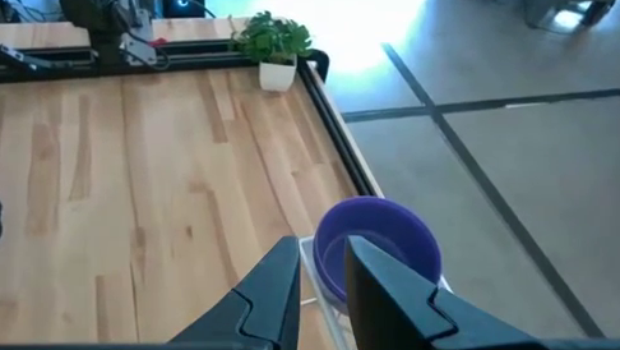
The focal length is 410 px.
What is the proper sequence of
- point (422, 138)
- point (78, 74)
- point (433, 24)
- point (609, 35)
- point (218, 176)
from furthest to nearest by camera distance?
1. point (609, 35)
2. point (433, 24)
3. point (422, 138)
4. point (78, 74)
5. point (218, 176)

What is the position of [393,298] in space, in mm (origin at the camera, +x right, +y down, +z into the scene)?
(15, 22, 74)

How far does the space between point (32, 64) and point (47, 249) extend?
0.37m

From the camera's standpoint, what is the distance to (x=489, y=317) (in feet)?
0.22

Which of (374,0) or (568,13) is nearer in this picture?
(374,0)

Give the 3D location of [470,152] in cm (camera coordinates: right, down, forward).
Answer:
(79.7, -11.0, 211.2)

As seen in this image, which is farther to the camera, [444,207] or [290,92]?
[444,207]

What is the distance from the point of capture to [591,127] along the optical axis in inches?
96.65

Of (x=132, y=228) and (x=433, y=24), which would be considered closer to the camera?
(x=132, y=228)

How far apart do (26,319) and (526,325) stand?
1.60 m

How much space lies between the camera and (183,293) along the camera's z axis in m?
0.53

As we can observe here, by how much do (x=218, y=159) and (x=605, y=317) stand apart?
170.5cm

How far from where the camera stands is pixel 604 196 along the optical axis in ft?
6.85

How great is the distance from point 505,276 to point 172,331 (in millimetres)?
1518

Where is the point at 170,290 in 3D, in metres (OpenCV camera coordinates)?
(-0.181, 0.149, 0.526)

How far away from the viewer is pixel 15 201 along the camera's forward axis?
56.7 cm

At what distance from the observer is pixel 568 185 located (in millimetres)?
2089

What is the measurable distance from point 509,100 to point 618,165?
0.65m

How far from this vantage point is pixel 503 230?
1822mm

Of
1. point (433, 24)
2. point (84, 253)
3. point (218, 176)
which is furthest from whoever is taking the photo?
point (433, 24)

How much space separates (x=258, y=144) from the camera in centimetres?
72.3

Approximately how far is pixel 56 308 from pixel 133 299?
8.9cm

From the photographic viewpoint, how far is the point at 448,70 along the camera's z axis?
101.49 inches
